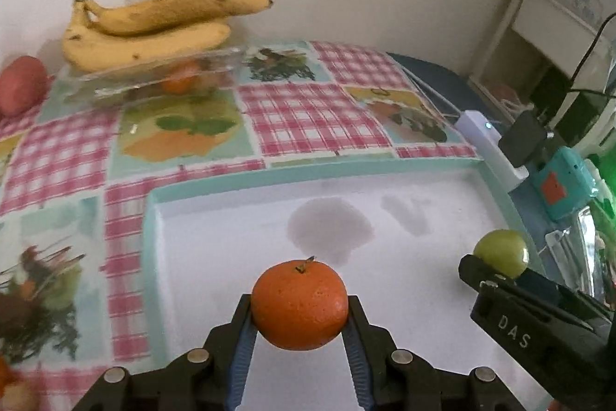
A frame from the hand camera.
Suppose you trimmed away the left half of the picture. Would most of the green fruit near (503, 249) remain?
yes

Consider two claims. First: the green fruit near (503, 249) is farther from the lens than the orange near (300, 299). Second: the orange near (300, 299) is farther from the lens than the green fruit near (503, 249). Which one is wrong, the first claim or the second claim?
the second claim

If this photo were rotated 90 degrees clockwise, would the orange near (300, 299) end up below or above the green fruit near (503, 249)?
above

If a depth cutoff kept only the closer of the orange near (300, 299) and the green fruit near (503, 249), would the orange near (300, 299) be kept?
yes

